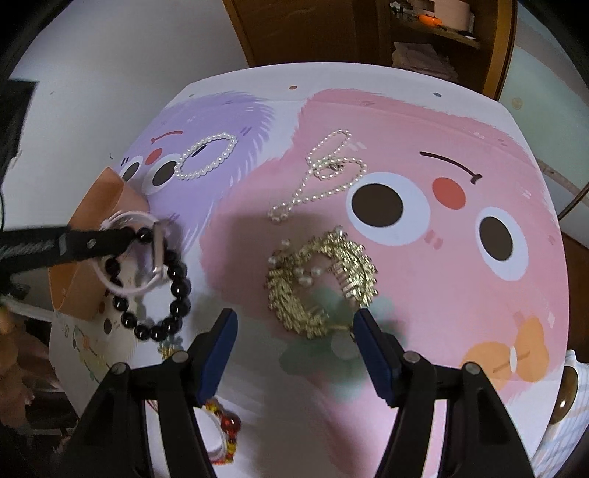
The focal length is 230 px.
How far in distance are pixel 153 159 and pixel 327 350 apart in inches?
12.73

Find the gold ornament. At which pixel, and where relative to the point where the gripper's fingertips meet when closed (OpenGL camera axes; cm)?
[320,283], offset (1.6, 1.7, -1.9)

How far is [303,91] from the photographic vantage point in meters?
0.25

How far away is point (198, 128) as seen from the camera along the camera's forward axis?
26.0 centimetres

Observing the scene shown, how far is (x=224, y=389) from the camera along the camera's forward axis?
0.13 metres

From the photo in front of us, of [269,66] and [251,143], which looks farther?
[269,66]

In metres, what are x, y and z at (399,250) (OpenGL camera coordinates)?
(0.073, 0.002, -0.146)

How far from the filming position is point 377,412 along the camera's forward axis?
0.11 meters

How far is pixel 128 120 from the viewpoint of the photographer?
0.59m

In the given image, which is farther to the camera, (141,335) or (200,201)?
(200,201)

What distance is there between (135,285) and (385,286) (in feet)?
0.72

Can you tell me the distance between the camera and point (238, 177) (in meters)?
0.20

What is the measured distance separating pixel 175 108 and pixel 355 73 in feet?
1.08

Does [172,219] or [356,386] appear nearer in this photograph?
[356,386]

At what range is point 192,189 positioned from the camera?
20.8 centimetres

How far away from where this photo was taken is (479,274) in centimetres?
12.6

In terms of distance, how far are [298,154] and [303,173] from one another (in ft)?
0.09

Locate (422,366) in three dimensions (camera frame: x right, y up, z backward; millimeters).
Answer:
(46, -41, -65)

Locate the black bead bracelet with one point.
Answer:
(162, 286)
